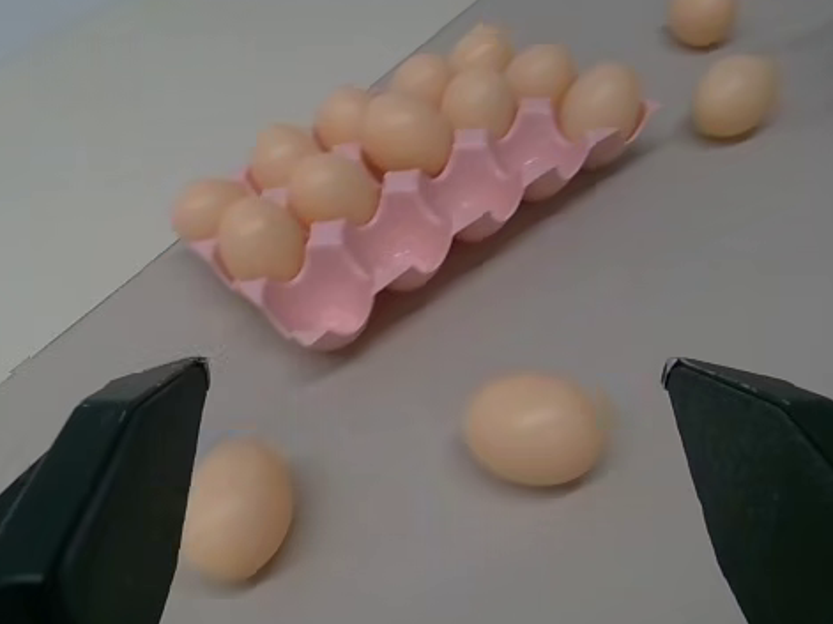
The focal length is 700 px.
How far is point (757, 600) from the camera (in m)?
0.08
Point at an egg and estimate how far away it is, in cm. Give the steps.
Pixel: (241, 495)
Edges: (228, 581), (252, 438)
Span in pixels = √((252 - 228)² + (581 - 438)²) = 145 px
Physical span ≈ 4.9 cm
Distance = focal length · physical span / span in pixels = 700 · 4.9 / 145 = 23.7 cm
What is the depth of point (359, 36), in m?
0.55
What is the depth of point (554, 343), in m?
0.29
